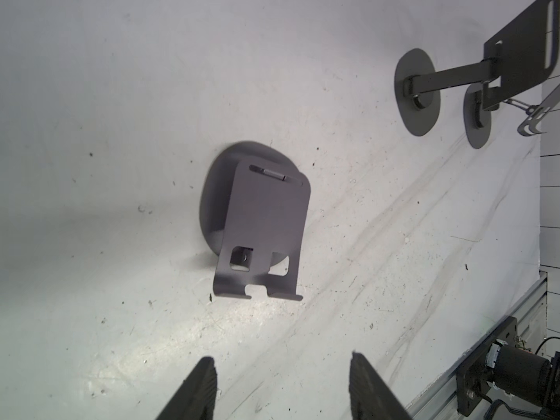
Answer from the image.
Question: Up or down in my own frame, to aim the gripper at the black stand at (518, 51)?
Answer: up

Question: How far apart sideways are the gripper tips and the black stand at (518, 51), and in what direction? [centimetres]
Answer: right by 19.3 cm

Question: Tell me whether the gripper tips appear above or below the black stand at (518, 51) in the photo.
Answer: below

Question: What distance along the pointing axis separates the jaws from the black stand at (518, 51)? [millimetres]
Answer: about 177 mm

